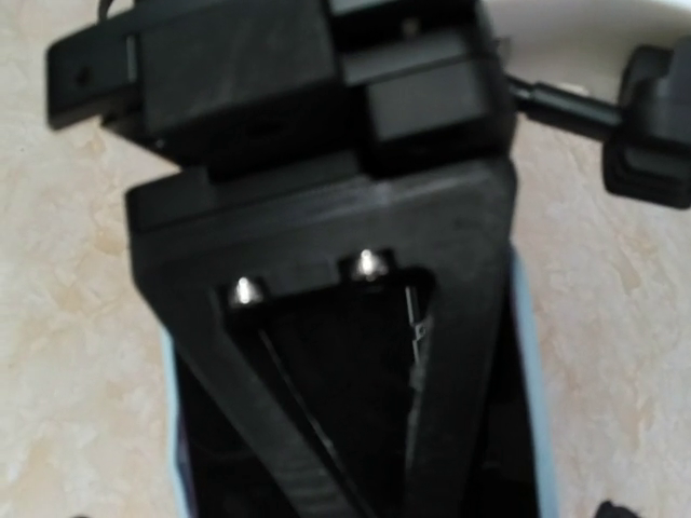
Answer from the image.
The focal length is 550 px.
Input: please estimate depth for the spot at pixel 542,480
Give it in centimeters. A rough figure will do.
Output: ~9 centimeters.
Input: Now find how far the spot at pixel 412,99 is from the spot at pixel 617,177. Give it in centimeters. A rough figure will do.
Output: ~6 centimeters.
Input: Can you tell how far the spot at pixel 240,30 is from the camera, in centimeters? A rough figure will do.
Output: ~6 centimeters.
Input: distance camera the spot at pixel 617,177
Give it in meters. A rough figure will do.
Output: ~0.10 meters.
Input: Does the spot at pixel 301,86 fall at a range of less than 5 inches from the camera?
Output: Yes.
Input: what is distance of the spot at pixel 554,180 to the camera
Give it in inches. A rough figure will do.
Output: ~17 inches.
